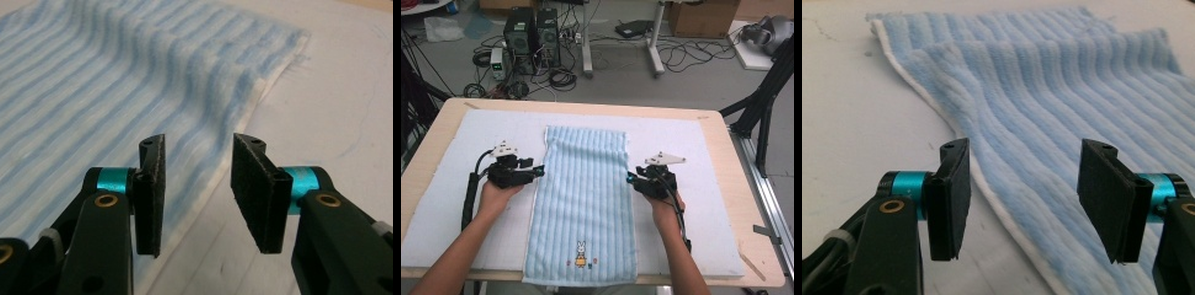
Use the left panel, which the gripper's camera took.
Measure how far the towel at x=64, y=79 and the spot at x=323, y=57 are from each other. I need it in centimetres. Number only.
20.9
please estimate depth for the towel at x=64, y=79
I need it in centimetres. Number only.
20.4
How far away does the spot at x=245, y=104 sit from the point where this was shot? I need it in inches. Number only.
7.5
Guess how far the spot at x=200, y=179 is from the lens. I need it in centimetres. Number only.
15.5
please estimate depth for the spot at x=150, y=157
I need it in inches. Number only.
3.3
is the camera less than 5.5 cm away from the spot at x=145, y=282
Nope
